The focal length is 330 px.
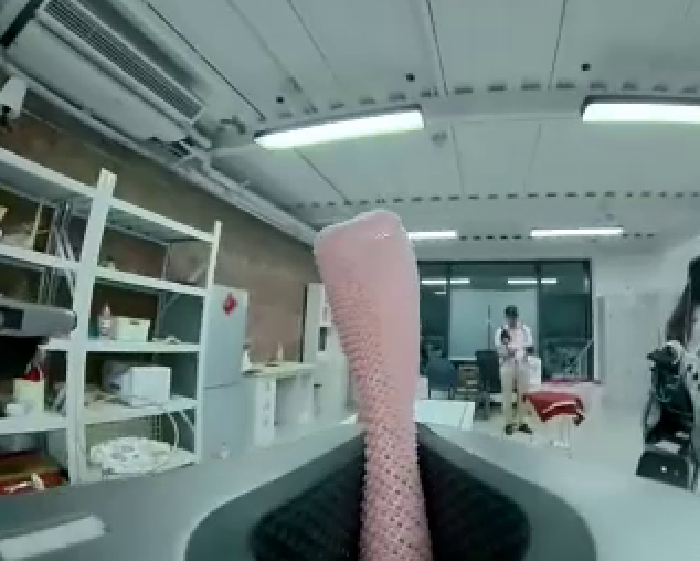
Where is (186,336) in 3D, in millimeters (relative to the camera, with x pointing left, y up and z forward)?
(1338, -466, 2658)

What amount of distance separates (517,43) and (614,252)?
4208 mm

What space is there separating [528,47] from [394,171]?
6.335 feet

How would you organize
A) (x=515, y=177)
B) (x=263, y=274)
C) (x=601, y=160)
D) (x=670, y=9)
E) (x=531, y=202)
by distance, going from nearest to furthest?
(x=670, y=9)
(x=601, y=160)
(x=515, y=177)
(x=531, y=202)
(x=263, y=274)

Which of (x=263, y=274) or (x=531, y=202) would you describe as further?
(x=263, y=274)

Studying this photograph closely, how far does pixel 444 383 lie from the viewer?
4891 mm

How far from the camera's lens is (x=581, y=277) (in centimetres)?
451.0

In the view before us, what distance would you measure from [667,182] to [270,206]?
445.7 cm

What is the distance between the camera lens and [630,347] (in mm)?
3836

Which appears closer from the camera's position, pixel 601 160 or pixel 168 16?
pixel 168 16

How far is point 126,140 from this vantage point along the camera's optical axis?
2.328 m

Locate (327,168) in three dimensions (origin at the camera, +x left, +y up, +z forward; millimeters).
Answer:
(253, 1182, 3459)

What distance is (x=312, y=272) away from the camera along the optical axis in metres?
5.440

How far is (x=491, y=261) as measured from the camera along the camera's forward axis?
5244 mm

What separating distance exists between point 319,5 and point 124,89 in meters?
1.376

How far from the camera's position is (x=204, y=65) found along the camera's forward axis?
196.3 cm

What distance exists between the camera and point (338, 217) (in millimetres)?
4577

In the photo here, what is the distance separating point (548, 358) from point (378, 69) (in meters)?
4.827

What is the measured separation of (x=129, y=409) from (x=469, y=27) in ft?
10.186

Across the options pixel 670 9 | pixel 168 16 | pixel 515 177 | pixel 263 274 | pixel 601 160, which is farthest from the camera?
pixel 263 274

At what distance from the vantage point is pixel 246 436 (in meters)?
3.174

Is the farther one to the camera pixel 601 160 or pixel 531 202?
pixel 531 202

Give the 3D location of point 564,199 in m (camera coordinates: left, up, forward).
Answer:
(-2.530, 0.944, 3.393)
